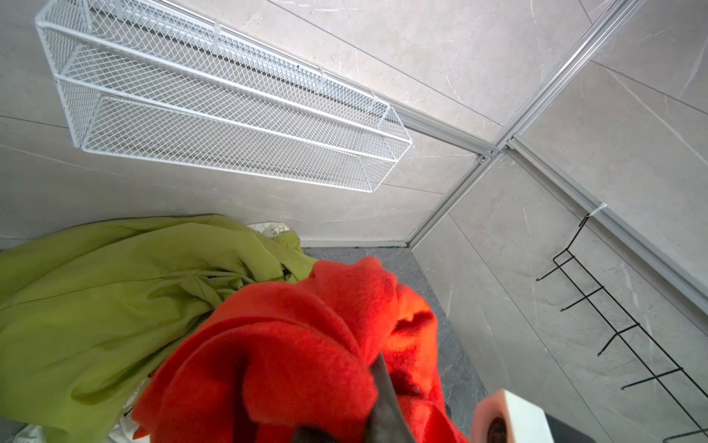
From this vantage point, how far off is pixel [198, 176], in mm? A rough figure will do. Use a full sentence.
In camera coordinates, pixel [198, 176] has a depth of 478 millimeters.
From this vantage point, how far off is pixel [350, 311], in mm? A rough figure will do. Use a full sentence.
In camera coordinates, pixel [350, 311] has a depth of 78 millimeters.
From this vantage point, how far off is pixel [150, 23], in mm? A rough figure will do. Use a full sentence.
In camera coordinates, pixel [150, 23] has a depth of 299 millimeters.
